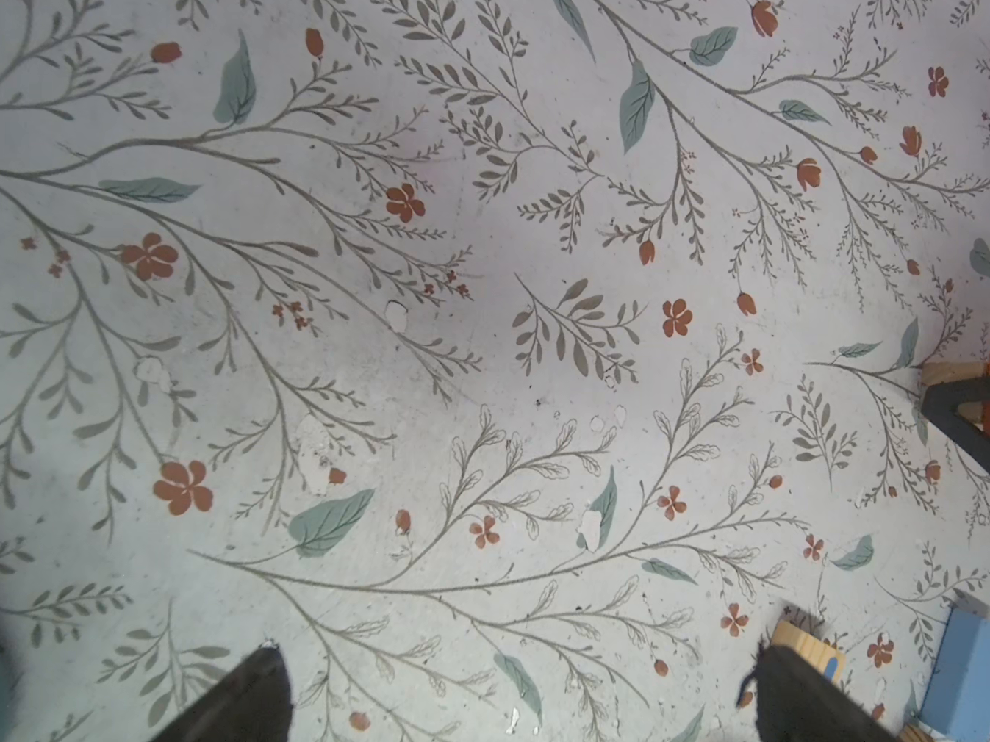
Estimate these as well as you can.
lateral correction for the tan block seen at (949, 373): 22 cm right.
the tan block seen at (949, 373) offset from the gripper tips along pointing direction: 17 cm.
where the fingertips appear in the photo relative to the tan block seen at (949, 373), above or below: Below.
